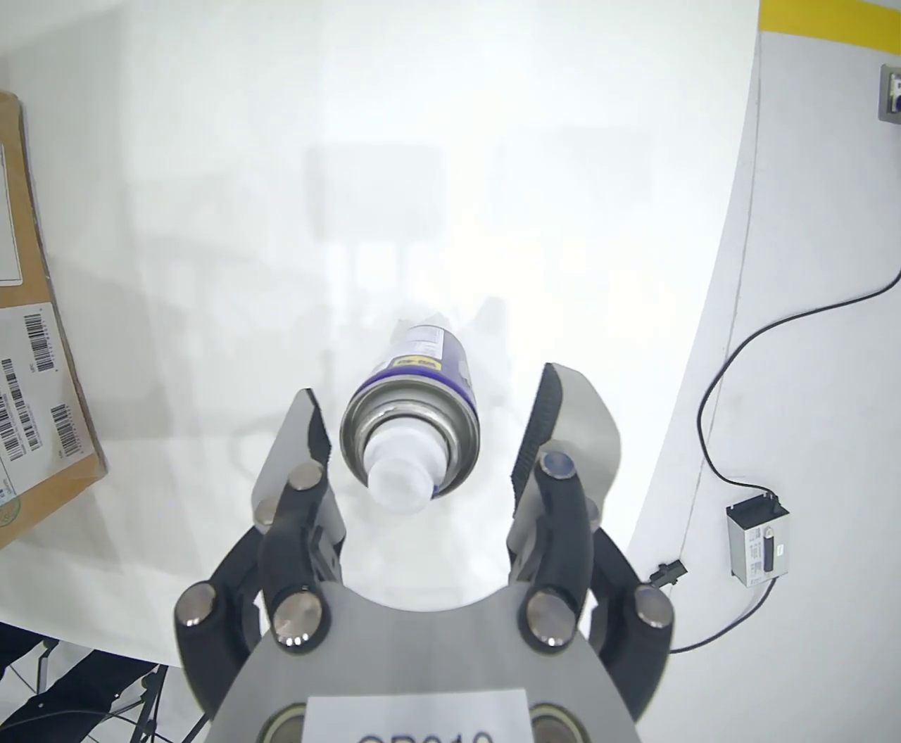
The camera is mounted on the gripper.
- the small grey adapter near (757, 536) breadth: 14.1 cm
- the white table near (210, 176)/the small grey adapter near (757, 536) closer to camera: the white table
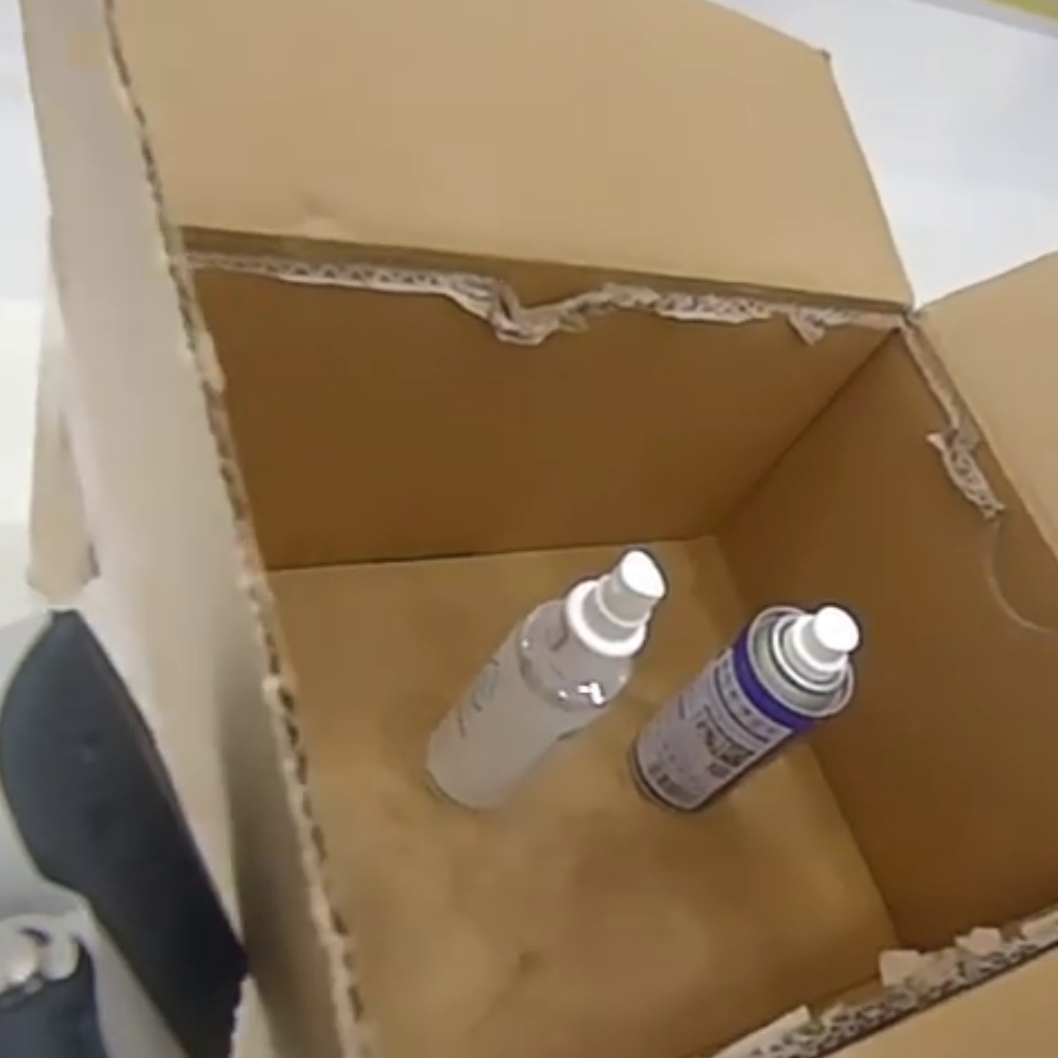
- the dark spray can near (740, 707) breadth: 3.9 cm
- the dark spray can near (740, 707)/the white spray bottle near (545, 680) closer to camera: the white spray bottle
